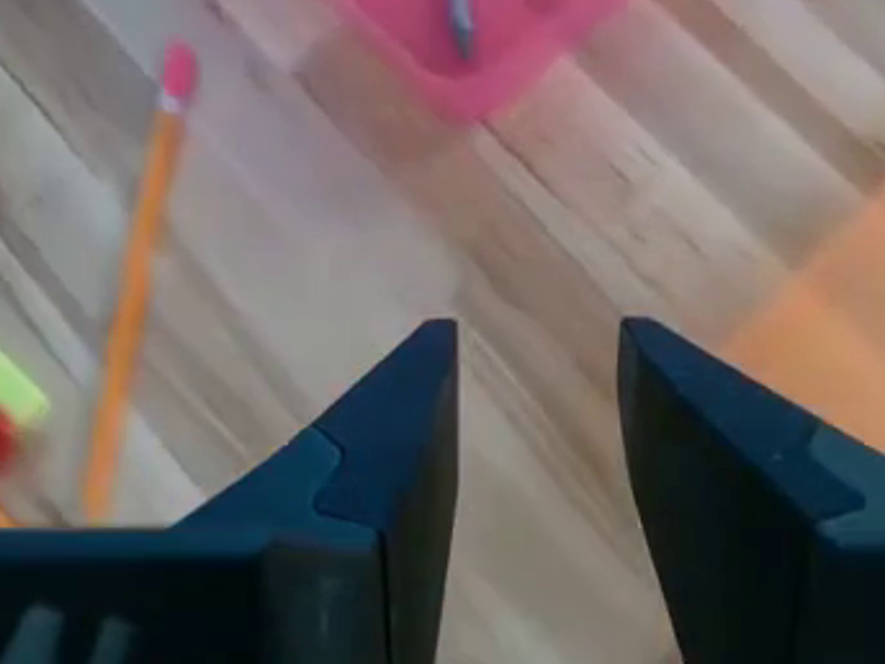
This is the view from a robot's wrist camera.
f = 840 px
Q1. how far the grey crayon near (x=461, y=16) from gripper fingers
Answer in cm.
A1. Something like 26.0 cm.

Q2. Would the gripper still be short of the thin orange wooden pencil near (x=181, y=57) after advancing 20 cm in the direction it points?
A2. Yep.

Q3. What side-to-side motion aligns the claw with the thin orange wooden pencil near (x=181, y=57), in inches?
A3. For the thin orange wooden pencil near (x=181, y=57): 5.2 in left.

